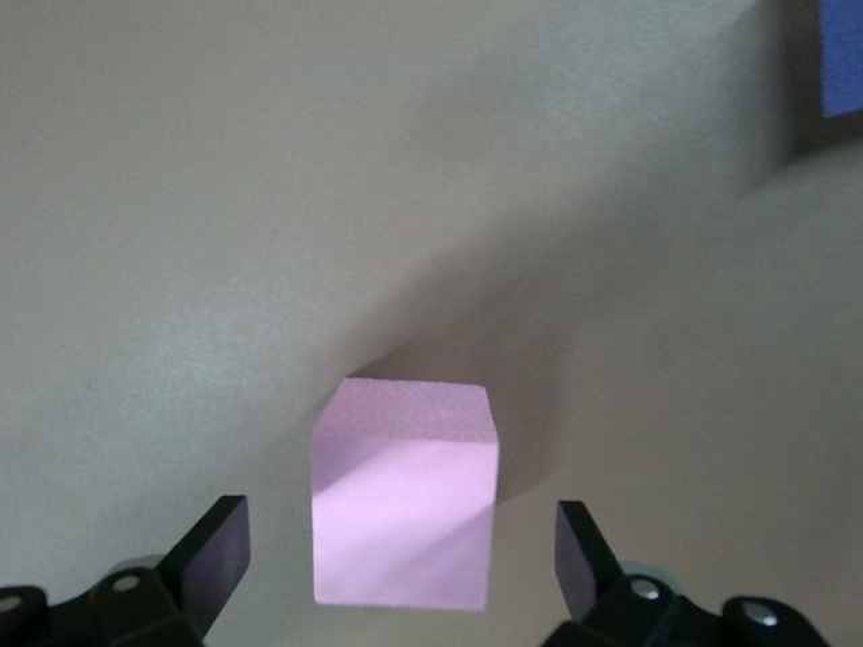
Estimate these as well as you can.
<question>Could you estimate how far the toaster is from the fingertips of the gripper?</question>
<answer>Not in the image</answer>
